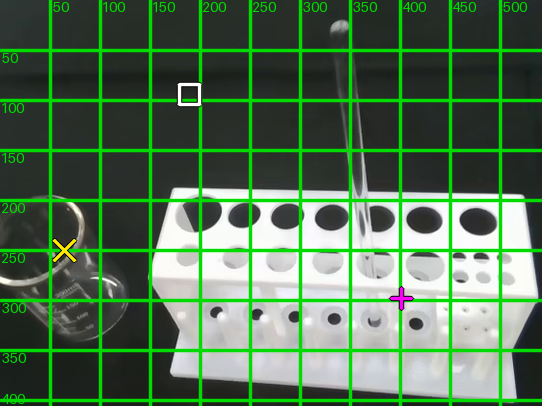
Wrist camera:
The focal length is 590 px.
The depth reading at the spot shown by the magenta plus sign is 13.6 inches.
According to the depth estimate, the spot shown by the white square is 23.1 inches from the camera.
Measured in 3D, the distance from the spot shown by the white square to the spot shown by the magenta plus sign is 13.1 inches.
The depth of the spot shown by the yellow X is 16.6 inches.
